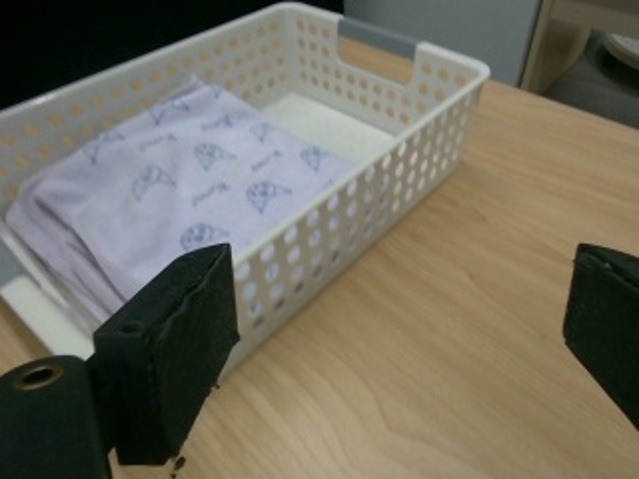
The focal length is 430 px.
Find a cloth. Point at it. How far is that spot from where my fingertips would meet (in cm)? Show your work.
Where the fingertips would meet: pixel (396, 272), depth ≈ 11.2 cm
Cloth: pixel (190, 178), depth ≈ 29.3 cm
Ahead = object depth − fingertip depth = 29.3 − 11.2 = 18.1 cm
Right of the fingertips ≈ -12.5 cm
Down from the fingertips ≈ -5.0 cm
Distance = √(ahead² + right² + down²) = √(18.1² + (-12.5)² + (-5.0)²) = 22.6 cm
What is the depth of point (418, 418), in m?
0.215
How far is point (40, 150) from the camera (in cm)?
28.4
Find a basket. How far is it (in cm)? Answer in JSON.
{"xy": [388, 124], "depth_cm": 37.2}
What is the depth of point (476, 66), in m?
0.294
